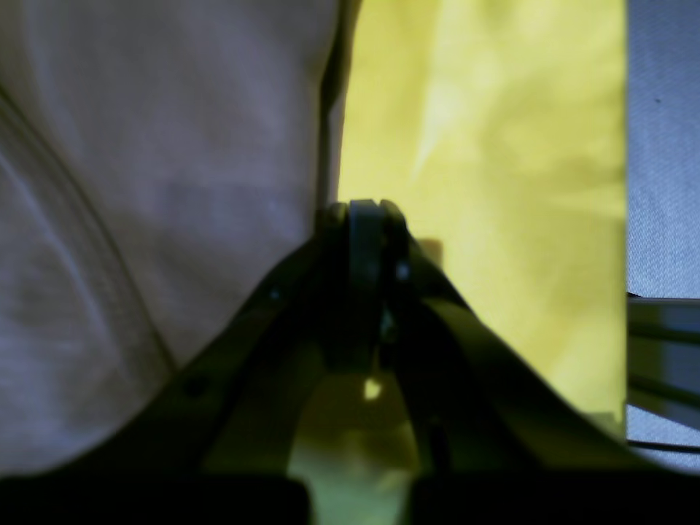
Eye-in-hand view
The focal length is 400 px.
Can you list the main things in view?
Grey-brown fabric, yellow material, dark gripper, bluish-grey surface

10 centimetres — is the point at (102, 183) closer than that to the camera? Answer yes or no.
No.

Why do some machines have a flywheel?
A flywheel stores rotational energy and helps keep the machine's speed steady.

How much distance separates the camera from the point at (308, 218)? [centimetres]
13.7 centimetres.

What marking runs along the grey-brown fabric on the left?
A raised, seam-like line

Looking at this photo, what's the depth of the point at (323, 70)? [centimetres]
14.6 centimetres.

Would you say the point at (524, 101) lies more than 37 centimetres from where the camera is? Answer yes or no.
No.

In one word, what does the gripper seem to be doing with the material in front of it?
Grasping

